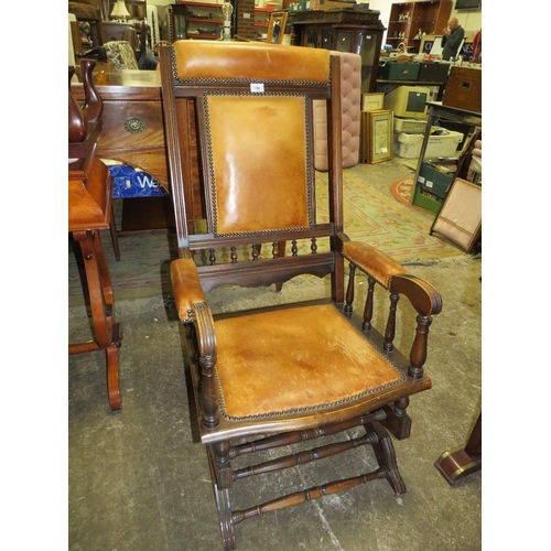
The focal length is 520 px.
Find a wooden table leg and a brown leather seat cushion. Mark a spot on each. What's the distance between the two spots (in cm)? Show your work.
Wooden table leg: at (101, 312), depth ≈ 165.9 cm
Brown leather seat cushion: at (295, 362), depth ≈ 140.8 cm
Difference in the image plane ≈ 61.9 cm
Depth difference = 165.9 - 140.8 = 25.1 cm
Straight-line distance = sqrt(difference in the image plane^2 + depth difference^2) = sqrt(61.9^2 + 25.1^2) = 66.8 cm
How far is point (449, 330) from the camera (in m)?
2.162
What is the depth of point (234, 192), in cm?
156.2
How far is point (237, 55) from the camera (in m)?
1.471
